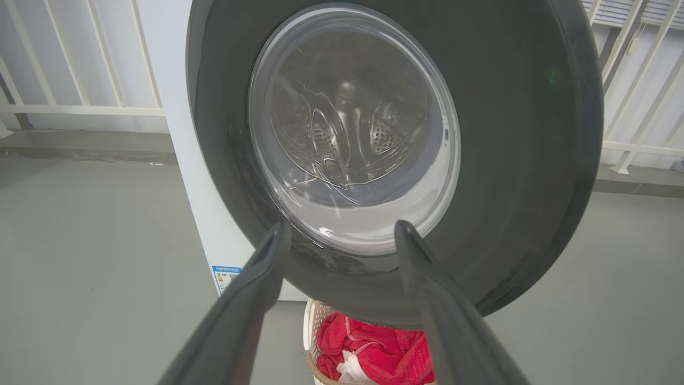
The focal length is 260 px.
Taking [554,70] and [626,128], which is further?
[626,128]

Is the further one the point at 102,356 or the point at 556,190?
the point at 102,356

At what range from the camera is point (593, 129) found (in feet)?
0.533

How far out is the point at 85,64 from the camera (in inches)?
41.36

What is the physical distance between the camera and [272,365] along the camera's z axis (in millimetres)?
521

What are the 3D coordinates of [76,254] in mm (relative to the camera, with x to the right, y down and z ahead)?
(-795, 193, 751)

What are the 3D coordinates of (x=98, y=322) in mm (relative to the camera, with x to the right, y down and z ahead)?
(-559, 305, 578)

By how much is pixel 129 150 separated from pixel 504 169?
151.5 centimetres

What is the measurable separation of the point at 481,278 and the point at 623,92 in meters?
1.674

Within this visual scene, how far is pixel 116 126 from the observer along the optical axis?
4.140 feet

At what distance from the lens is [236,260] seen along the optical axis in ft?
1.846

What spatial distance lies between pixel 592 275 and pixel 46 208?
6.221 ft

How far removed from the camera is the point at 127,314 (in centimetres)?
60.1

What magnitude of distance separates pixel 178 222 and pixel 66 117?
97.5 centimetres

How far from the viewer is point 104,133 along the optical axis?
1277mm

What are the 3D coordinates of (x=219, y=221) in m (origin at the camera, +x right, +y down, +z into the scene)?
(-0.237, 0.064, 0.510)

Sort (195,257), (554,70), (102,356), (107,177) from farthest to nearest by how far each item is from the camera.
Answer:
(107,177), (195,257), (102,356), (554,70)

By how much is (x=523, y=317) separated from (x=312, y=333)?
53.3cm

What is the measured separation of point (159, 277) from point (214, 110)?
57.2cm

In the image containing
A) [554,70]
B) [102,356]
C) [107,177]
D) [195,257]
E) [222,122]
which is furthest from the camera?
[107,177]

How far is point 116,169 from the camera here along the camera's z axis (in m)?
1.223

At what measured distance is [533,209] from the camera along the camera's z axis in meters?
0.203

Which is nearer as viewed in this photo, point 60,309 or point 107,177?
point 60,309
